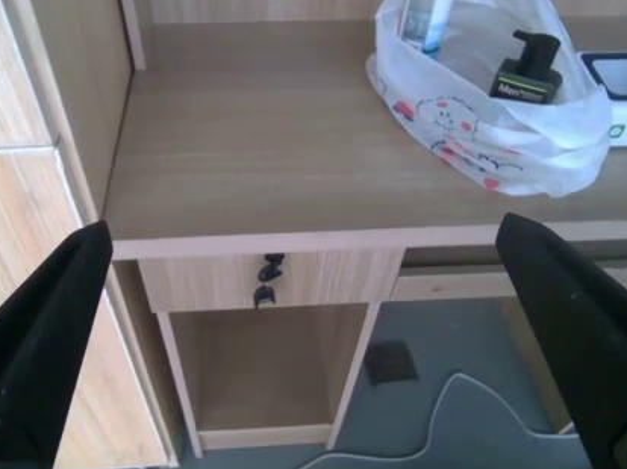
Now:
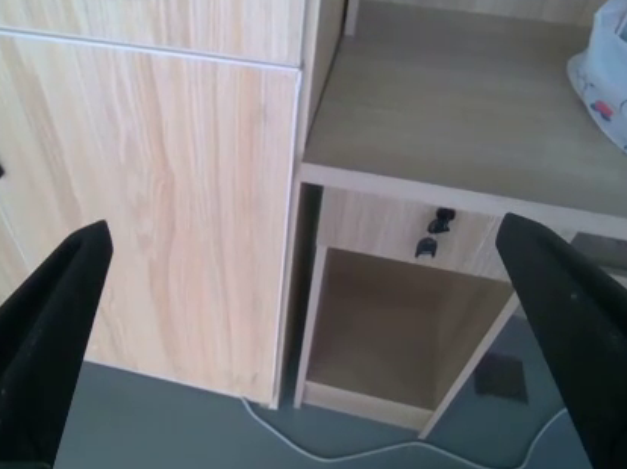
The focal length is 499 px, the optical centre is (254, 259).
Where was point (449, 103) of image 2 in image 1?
[255, 131]
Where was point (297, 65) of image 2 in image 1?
[50, 143]
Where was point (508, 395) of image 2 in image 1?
[400, 378]
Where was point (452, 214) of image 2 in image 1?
[280, 257]
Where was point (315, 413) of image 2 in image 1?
[220, 457]
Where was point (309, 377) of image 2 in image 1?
[201, 427]
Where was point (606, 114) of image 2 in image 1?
[408, 114]
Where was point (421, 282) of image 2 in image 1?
hidden
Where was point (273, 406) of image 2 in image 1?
[173, 464]
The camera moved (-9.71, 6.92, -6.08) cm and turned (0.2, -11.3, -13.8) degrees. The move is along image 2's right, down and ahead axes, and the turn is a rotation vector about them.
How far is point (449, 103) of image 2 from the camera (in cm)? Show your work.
Same point in image 1: (255, 131)
Lens distortion: small
Without the rotation = (255, 131) rotated by (-0.2, 11.3, 13.8) degrees = (385, 146)
Parallax in x = 385 - 449 = -64 px
Pixels from centre = 385 - 254 = 131 px
Depth = (focal length * move right - pixels from centre * move ahead) / parallax = (499 * (-9.71) - 131 * (-6.08)) / (-64) = (-4845.29 - (-796.48)) / (-64) = -4048.81 / (-64) = 63.3 cm
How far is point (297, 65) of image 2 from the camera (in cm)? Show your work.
Same point in image 1: (50, 143)
Lens distortion: small
Without the rotation = (50, 143) rotated by (-0.2, 11.3, 13.8) degrees = (188, 119)
Parallax in x = 188 - 297 = -109 px
Pixels from centre = 188 - 254 = -66 px
Depth = (focal length * move right - pixels from centre * move ahead) / parallax = (499 * (-9.71) - (-66) * (-6.08)) / (-109) = (-4845.29 - 401.28) / (-109) = -5246.57 / (-109) = 48.1 cm
